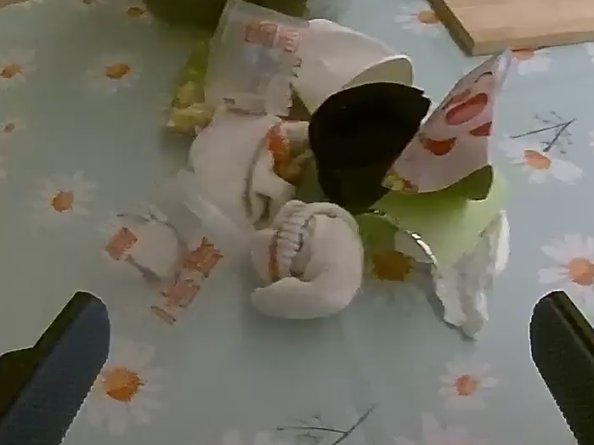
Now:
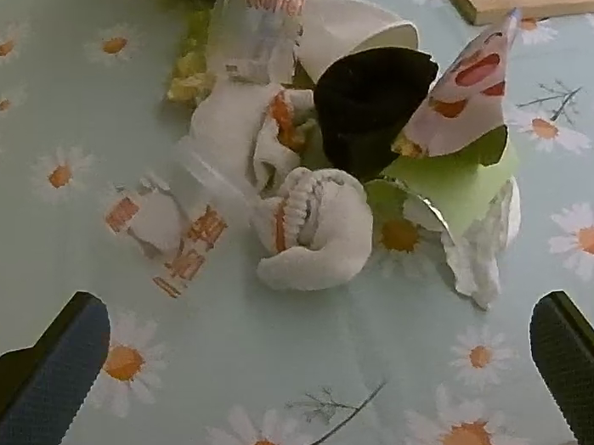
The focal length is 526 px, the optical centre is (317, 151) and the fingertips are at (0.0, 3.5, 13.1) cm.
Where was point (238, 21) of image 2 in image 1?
[236, 54]
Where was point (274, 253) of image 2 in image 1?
[268, 283]
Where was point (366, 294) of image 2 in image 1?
[357, 323]
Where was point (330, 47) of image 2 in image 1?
[325, 80]
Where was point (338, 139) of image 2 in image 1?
[331, 173]
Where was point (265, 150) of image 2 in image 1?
[261, 182]
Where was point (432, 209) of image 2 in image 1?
[420, 243]
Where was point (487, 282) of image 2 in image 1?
[474, 312]
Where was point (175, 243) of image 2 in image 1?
[172, 271]
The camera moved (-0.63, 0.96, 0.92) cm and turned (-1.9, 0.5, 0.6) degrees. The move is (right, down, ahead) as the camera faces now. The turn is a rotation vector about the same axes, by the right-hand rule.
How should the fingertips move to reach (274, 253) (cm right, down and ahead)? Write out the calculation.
Match in image 1: (268, 283)
Lens distortion: too large to triangulate
Depth ≈ 28.9 cm
Right of the camera = (x - centre x) × depth / focal length = (274 - 317) × 28.9 / 526 = -2.4 cm
Down from the camera = (y - centre y) × depth / focal length = (253 - 151) × 28.9 / 526 = 5.6 cm
From the fingertips = (right, down, depth) - fingertips = (-2.4, 5.6, 28.9) - (0.0, 3.5, 13.1) = (-2.4, 2.1, 15.8) cm
If I closed now, would that point be between the fingertips? no
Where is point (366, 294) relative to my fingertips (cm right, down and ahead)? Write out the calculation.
Match in image 1: (357, 323)
Lens distortion: small
Corrected for the turn = (357, 323) rotated by (1.9, -0.5, -0.6) degrees = (354, 303)
Disparity in x = 354 - 366 = -12 px
Pixels from centre = 354 - 317 = 37 px
Depth = (focal length × move right - pixels from centre × move ahead) / disparity = (526 × (-0.63) - 37 × 0.92) / (-12) = (-331.38 - 34.04) / (-12) = -365.42 / (-12) = 30.5 cm
Right of the camera ≈ 2.9 cm
Down from the camera ≈ 8.5 cm
From the fingertips = (right, down, depth) - fingertips = (2.9, 8.5, 30.5) - (0.0, 3.5, 13.1) = (2.9, 5.0, 17.4) cm
If I closed now, would that point be between the fingertips? no
